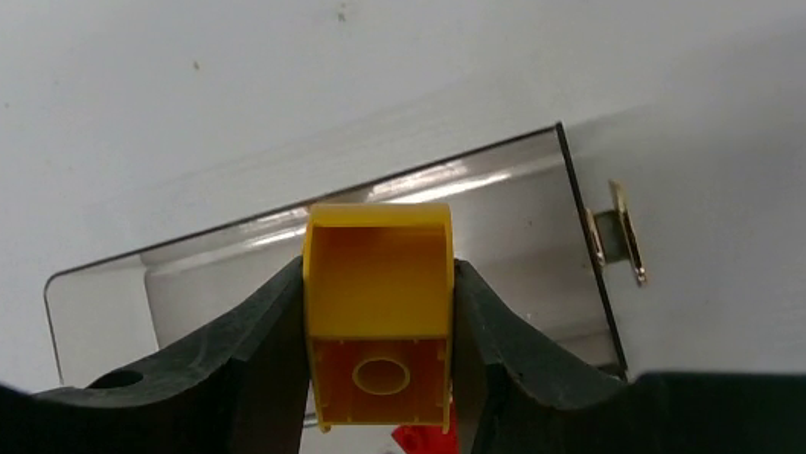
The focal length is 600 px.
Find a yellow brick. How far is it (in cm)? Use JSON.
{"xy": [378, 294], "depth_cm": 13.1}
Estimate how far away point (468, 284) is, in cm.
12.3
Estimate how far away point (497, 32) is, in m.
0.258
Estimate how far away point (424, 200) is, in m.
0.266
